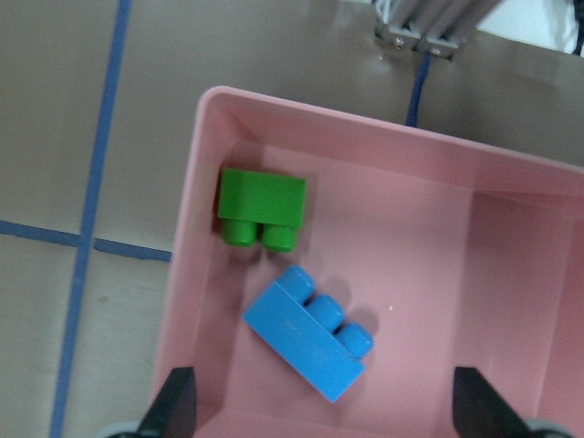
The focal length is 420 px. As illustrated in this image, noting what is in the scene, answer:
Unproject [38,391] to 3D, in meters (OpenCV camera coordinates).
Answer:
(-0.207, 0.138, 0.342)

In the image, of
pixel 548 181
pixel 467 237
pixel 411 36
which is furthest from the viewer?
pixel 467 237

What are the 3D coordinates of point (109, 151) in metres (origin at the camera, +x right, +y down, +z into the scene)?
(-0.149, -0.056, 0.342)

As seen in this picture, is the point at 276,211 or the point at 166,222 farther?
the point at 166,222

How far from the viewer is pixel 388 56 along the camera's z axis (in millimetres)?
356

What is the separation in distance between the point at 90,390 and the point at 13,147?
206 mm

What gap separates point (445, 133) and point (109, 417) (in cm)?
36.6

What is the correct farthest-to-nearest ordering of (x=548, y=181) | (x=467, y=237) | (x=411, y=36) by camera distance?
1. (x=467, y=237)
2. (x=411, y=36)
3. (x=548, y=181)

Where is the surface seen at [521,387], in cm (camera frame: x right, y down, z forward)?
(19.7, 14.5, 36.6)

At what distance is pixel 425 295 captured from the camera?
359 mm

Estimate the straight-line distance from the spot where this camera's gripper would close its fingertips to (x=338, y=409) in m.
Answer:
0.223

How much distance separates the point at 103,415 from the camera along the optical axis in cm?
34.6

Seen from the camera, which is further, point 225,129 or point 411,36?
point 411,36

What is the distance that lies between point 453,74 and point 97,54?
0.295 metres

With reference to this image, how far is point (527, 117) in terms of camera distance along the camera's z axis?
1.191 ft

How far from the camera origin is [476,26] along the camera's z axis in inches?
12.11

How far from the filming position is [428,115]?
35.8 centimetres

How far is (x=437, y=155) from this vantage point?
11.20 inches

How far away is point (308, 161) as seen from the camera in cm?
35.0

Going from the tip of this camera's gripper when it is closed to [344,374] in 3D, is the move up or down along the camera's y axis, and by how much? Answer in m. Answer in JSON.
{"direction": "down", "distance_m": 0.060}

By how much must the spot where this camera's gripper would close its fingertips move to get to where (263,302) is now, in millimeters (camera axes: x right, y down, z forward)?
(-36, 4, 159)

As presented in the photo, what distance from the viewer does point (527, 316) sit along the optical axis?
365mm

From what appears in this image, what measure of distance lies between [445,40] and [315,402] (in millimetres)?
315

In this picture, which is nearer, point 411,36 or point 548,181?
point 548,181

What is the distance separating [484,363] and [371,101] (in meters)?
0.244

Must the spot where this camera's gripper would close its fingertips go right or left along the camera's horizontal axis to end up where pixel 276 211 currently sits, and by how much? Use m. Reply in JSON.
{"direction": "left", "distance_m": 0.026}

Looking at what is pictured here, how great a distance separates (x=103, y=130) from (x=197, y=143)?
0.467 feet
